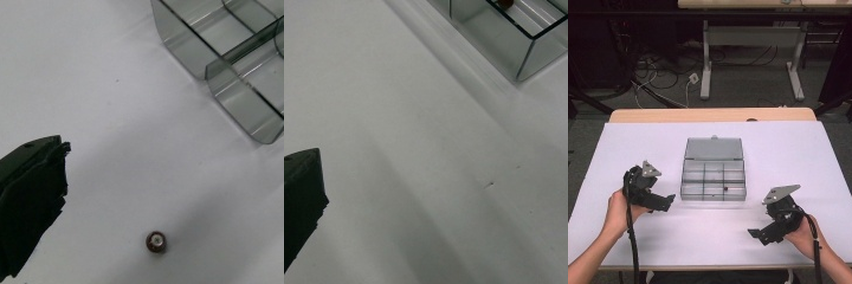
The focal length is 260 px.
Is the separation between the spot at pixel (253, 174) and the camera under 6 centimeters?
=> No
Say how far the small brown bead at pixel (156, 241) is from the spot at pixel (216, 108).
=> Around 9.6 centimeters
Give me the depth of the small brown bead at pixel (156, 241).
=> Around 14.6 centimeters
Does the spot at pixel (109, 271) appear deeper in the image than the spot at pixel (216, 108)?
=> No
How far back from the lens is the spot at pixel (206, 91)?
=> Around 18.1 centimeters
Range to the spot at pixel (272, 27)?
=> Around 16.7 centimeters
